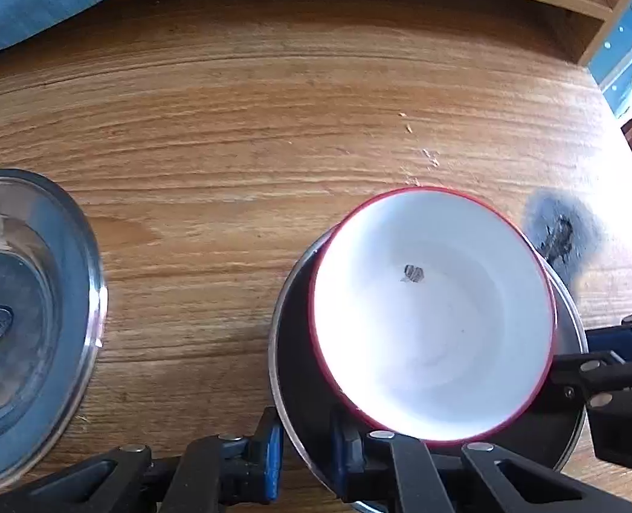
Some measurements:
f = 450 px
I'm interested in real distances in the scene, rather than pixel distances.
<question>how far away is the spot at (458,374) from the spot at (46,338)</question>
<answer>The vector from the spot at (46,338) to the spot at (458,374) has a length of 187 mm.</answer>
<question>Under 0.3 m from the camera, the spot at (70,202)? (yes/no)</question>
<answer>Yes</answer>
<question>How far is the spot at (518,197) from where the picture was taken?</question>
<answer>The spot at (518,197) appears at a camera distance of 260 mm.</answer>
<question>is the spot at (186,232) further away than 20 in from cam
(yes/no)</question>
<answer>No</answer>
